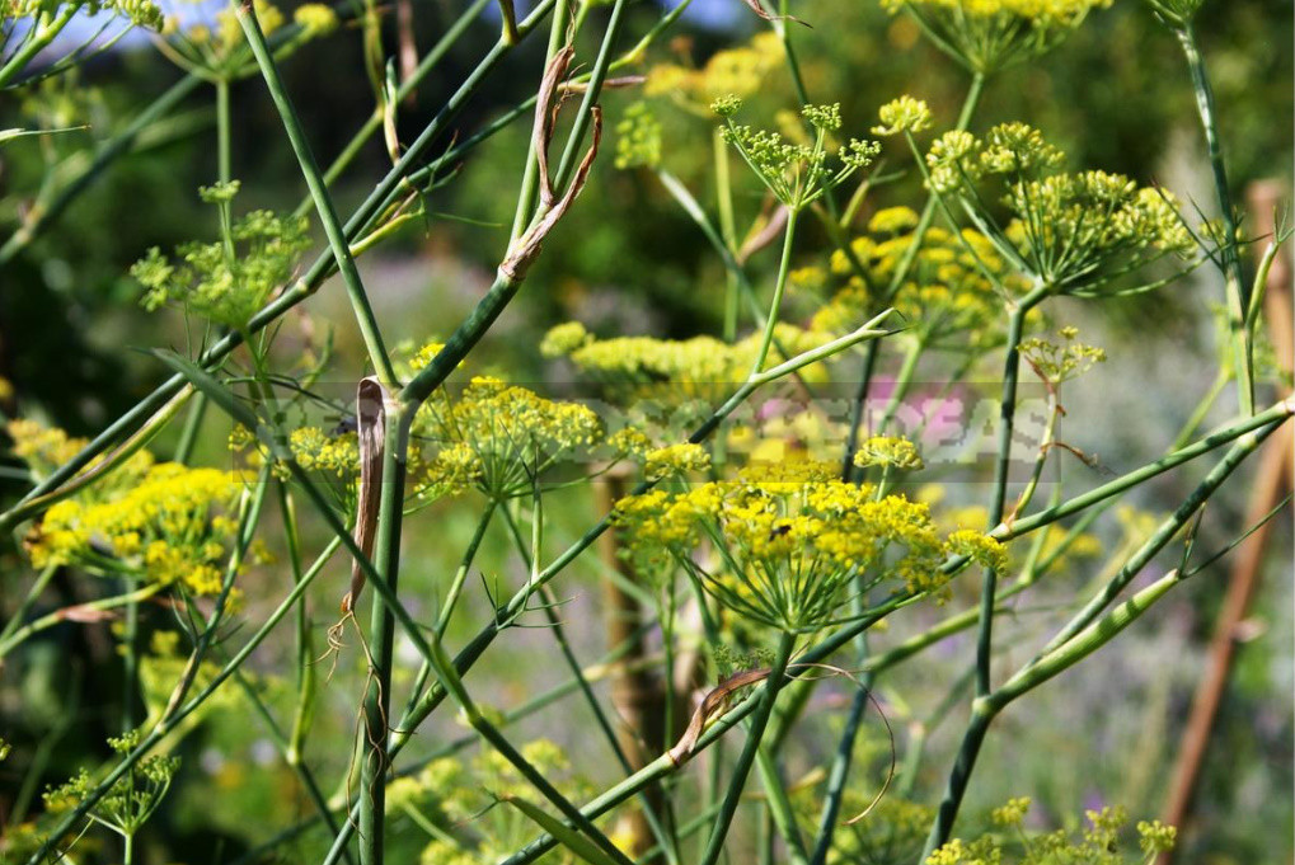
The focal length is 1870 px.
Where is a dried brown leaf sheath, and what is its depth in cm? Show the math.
Location: (367, 476)
Endpoints: (350, 611), (372, 376)
Size in pixels = sqrt((372 - 350)^2 + (611 - 376)^2) = 236 px
True size: about 4.9 cm
Distance from the camera = focal length * true size / size in pixels = 1870 * 4.9 / 236 = 38.8 cm
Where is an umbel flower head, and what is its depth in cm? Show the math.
Location: (791, 541)
Endpoints: (614, 518), (995, 549)
Size in pixels = sqrt((995 - 614)^2 + (549 - 518)^2) = 382 px
True size: about 8.2 cm
Distance from the camera = focal length * true size / size in pixels = 1870 * 8.2 / 382 = 40.1 cm
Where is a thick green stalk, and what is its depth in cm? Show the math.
Location: (1000, 480)
Endpoints: (976, 694), (1027, 294)
Size in pixels = sqrt((1027 - 976)^2 + (694 - 294)^2) = 403 px
True size: about 10.0 cm
Distance from the camera = focal length * true size / size in pixels = 1870 * 10.0 / 403 = 46.4 cm
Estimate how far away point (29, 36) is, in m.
0.433
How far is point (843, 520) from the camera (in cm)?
39.8
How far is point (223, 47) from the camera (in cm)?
60.7
